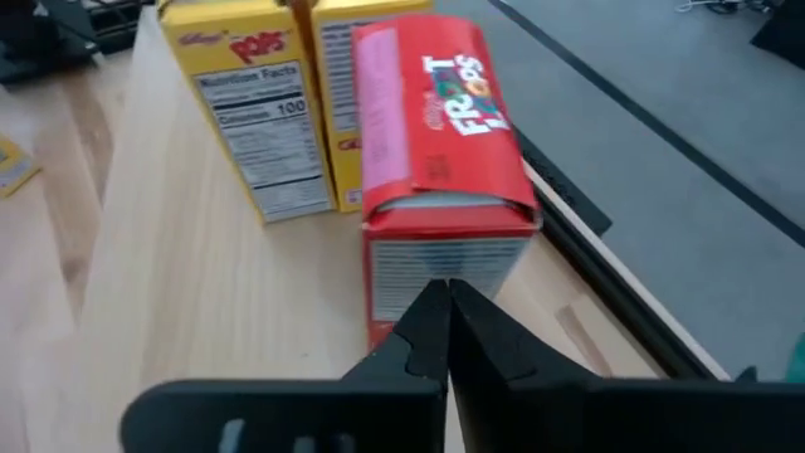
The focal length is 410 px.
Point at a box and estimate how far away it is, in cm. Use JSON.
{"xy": [450, 214], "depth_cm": 9.0}
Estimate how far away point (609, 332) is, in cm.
35.1
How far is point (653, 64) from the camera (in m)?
1.925
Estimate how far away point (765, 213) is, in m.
1.502
